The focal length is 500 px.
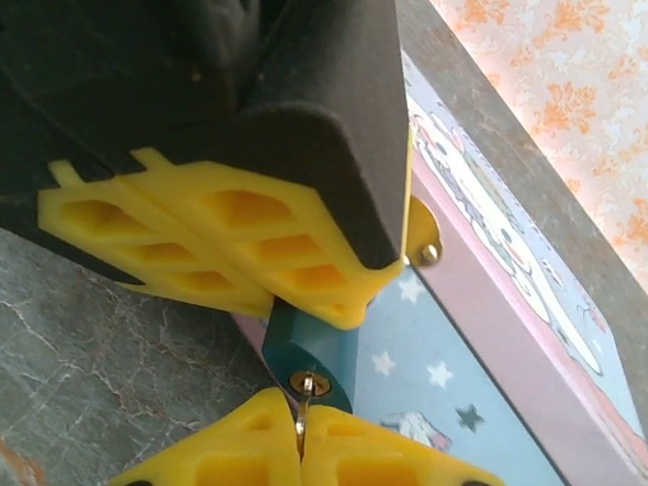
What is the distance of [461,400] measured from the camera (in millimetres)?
130

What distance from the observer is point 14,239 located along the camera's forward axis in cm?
16.0

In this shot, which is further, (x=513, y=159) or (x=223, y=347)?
(x=513, y=159)

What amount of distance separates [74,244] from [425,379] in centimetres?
9.5

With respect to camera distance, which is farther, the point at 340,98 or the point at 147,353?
the point at 147,353

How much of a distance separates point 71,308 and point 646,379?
1.378 ft

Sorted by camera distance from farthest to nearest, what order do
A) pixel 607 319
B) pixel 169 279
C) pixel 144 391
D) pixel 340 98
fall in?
pixel 607 319 → pixel 144 391 → pixel 169 279 → pixel 340 98

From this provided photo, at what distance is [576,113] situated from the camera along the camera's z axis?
1.673ft

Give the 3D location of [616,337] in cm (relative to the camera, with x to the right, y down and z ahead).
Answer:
(23.3, 7.5, 40.2)

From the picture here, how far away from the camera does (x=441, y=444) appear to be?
133 mm

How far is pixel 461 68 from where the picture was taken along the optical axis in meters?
0.492

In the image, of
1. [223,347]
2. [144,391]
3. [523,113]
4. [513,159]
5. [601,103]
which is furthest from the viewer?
[523,113]

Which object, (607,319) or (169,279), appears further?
(607,319)

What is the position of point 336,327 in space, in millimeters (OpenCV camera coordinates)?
(2, 16, 96)

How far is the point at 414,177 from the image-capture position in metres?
0.122

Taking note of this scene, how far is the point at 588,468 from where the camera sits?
121 mm

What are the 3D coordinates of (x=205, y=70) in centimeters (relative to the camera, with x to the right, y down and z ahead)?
(-1.0, -1.4, 4.0)

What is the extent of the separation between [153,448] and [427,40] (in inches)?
17.20

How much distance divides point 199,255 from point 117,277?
2.0 centimetres

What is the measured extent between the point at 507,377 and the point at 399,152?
0.077 m

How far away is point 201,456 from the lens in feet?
0.231

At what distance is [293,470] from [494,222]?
11.9 centimetres

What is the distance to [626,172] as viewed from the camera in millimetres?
499
